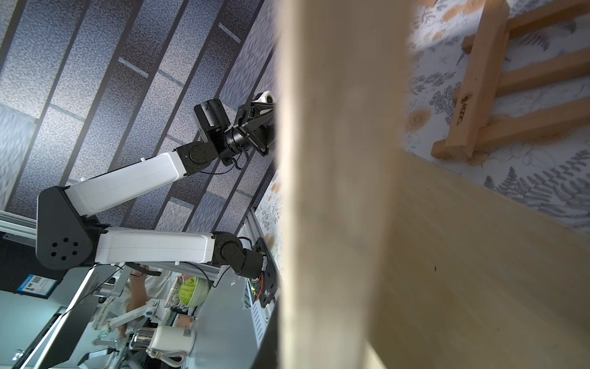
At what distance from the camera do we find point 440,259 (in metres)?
0.22

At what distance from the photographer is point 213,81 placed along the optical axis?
662 mm

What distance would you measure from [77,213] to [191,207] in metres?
0.41

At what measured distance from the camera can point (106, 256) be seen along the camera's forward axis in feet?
1.17

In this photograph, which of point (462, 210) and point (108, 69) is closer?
point (462, 210)

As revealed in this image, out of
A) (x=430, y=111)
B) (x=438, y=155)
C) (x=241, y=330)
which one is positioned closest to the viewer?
(x=438, y=155)

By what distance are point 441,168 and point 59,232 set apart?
0.56 metres

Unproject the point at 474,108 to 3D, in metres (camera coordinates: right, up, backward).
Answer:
(0.189, 0.077, -0.220)

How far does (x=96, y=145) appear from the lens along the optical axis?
59.7 cm

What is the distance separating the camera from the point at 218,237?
18.23 inches

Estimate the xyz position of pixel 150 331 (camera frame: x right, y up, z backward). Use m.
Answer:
(-0.497, -0.454, -0.692)

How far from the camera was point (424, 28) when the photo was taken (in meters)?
0.39

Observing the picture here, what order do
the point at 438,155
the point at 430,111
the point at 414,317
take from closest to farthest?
the point at 414,317
the point at 438,155
the point at 430,111

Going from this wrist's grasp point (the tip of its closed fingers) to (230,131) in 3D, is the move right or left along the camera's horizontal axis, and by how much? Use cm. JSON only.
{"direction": "left", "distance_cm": 15.3}

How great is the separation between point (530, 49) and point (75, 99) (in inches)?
36.34

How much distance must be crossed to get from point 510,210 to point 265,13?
2.557ft

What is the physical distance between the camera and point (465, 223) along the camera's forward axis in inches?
8.48

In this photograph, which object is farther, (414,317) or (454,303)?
(414,317)

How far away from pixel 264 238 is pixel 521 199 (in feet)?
1.77

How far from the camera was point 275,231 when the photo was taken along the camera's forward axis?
0.56 metres

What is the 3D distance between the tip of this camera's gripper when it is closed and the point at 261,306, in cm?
43.7

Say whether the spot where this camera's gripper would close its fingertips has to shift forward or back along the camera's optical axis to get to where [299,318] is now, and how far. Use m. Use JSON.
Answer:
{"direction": "back", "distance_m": 0.020}

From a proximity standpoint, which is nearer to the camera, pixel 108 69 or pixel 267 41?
pixel 108 69

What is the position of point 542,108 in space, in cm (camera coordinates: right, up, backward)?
(24.5, 7.2, -20.6)

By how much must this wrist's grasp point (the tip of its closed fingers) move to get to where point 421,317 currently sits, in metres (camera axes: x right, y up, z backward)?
(0.128, -0.077, -0.120)

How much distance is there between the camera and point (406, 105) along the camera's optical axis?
0.35 m

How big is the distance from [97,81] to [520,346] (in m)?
0.90
